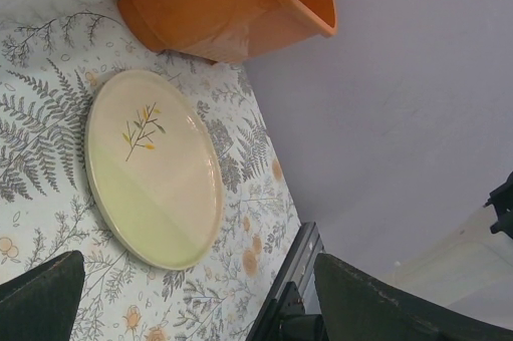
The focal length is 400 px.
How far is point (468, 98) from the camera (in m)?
0.590
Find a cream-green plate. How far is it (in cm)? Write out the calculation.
Location: (153, 163)
Edge pixels: (121, 74), (185, 267)
Size in the image = sqrt((185 - 121)^2 + (267 - 74)^2) = 203 px
True size: about 20.6 cm
Depth = focal length * true size / size in the image = 400 * 20.6 / 203 = 40.6 cm
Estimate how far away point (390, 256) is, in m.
0.771
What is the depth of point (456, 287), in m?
0.409
